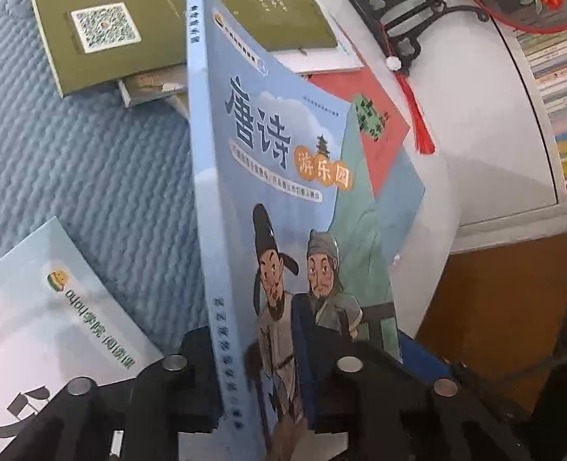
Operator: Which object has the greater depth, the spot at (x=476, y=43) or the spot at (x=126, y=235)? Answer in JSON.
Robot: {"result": "spot at (x=476, y=43)"}
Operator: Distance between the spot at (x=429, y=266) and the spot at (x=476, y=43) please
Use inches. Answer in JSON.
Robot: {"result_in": 11.4}
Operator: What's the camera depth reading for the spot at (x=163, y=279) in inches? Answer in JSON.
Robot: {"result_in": 6.9}
